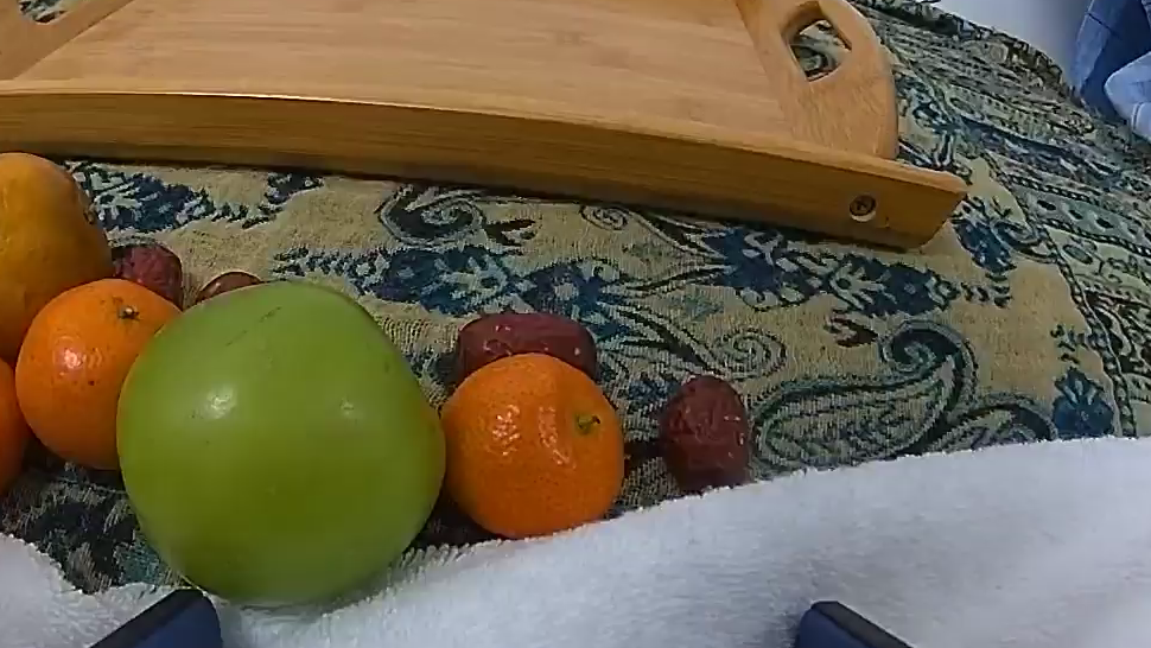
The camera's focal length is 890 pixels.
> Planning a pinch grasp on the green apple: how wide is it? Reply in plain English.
The green apple has a width of 5.4 cm.
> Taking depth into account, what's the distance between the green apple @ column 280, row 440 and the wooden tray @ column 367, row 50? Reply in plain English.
Between the green apple @ column 280, row 440 and the wooden tray @ column 367, row 50, the distance is 24.0 cm.
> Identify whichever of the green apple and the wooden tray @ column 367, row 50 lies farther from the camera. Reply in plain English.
Of the green apple and the wooden tray @ column 367, row 50, the more remote from the camera is the wooden tray.
